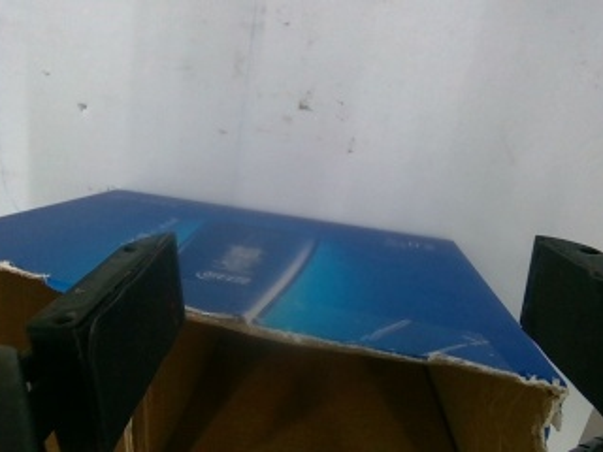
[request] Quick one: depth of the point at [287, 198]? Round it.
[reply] about 29 centimeters
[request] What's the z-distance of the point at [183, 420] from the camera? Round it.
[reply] about 22 centimeters
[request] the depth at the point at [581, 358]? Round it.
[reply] about 8 centimeters
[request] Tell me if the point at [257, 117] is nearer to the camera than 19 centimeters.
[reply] no
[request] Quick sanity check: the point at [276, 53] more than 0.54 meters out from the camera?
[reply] no
